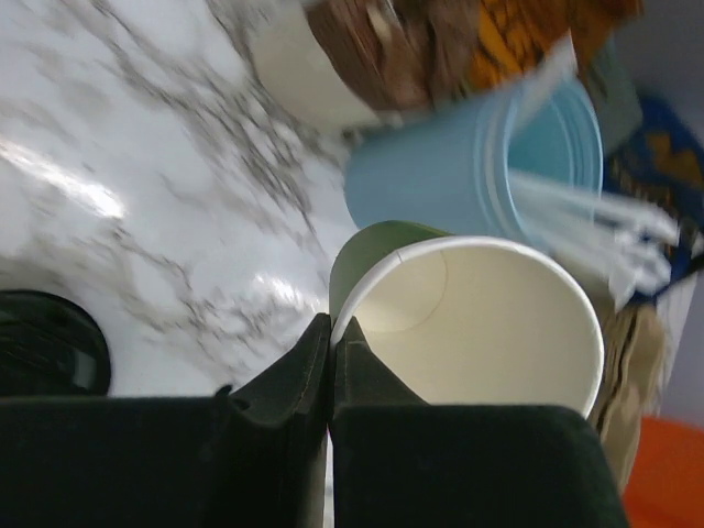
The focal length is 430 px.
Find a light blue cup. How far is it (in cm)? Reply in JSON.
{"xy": [436, 173], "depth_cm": 27.2}
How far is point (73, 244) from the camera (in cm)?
25.3
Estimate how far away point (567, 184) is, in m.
0.296
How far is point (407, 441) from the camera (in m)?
0.032
